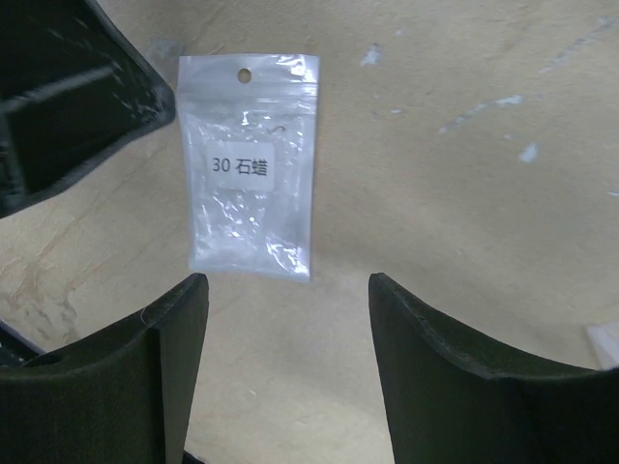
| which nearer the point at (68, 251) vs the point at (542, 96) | the point at (542, 96) |
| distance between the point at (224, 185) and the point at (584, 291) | 158 millimetres |
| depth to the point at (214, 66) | 172 millimetres |
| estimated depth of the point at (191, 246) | 198 millimetres |
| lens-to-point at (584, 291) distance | 175 millimetres |
